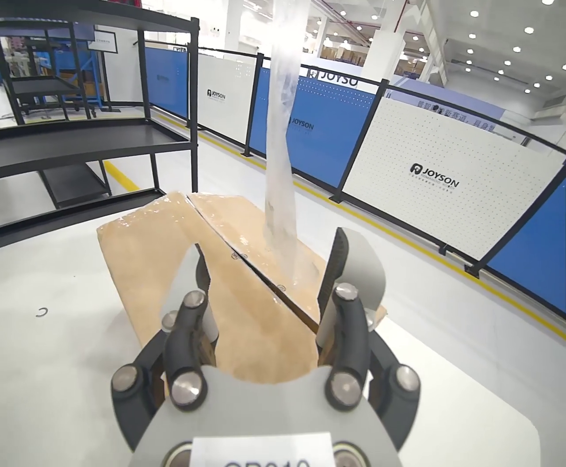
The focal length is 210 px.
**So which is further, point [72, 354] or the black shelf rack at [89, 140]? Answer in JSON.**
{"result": "black shelf rack at [89, 140]"}

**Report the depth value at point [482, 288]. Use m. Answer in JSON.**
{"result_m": 1.65}

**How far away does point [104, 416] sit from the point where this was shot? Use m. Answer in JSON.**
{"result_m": 0.26}

